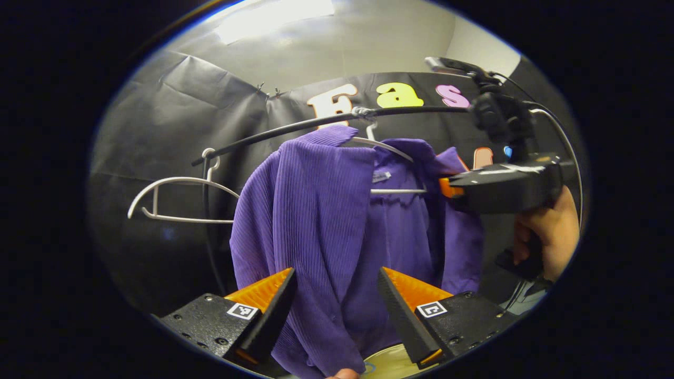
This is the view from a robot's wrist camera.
1. How far back from pixel (241, 226) is pixel (413, 97) along the optical axis? No need to be exact.
Roughly 20 inches.
2. Identify the one closer to the camera: the black rail at (295, 127) or pixel (443, 97).
The black rail at (295, 127).
3. How distant is the black rail at (295, 127) from pixel (320, 171)? No need to be exact.
Roughly 7 inches.
